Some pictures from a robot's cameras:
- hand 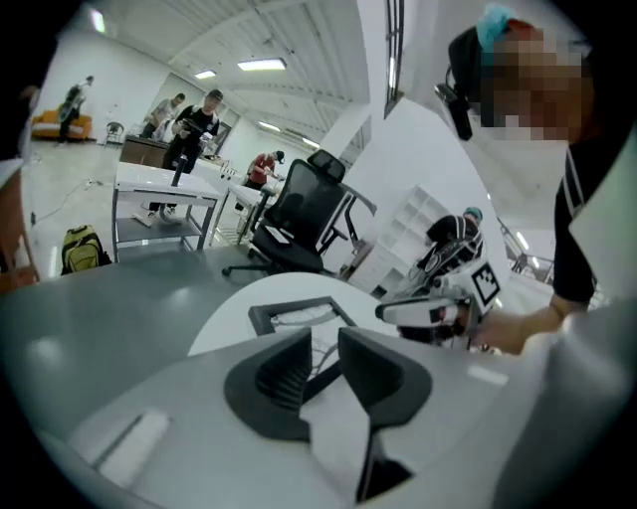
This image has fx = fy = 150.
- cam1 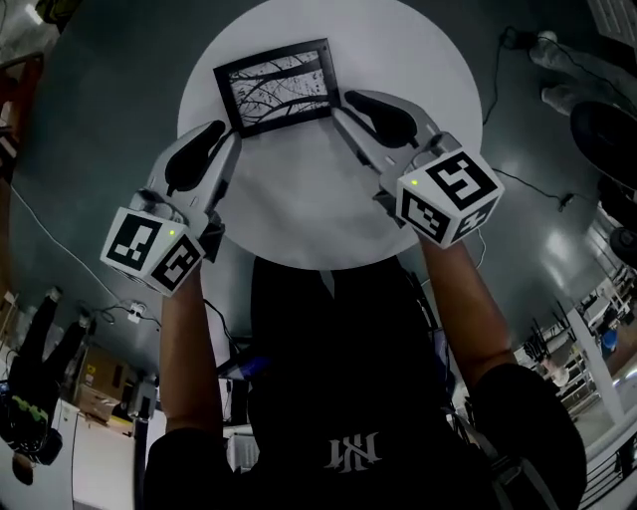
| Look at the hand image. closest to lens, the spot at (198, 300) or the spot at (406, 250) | spot at (198, 300) |
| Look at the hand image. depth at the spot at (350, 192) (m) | 1.36 |
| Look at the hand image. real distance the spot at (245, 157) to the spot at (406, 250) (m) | 6.29 |
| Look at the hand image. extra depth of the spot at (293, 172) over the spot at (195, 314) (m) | 0.49 |
